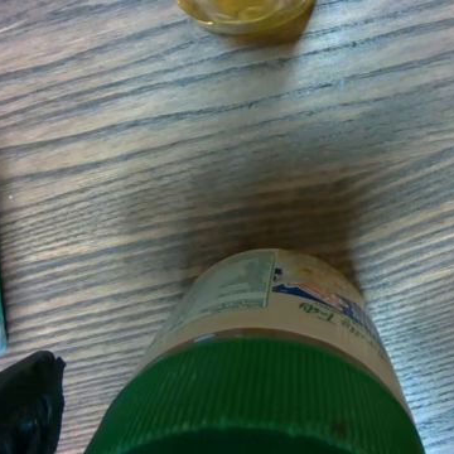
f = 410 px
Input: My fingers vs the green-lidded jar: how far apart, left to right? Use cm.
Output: About 0.1 cm to the left, I think.
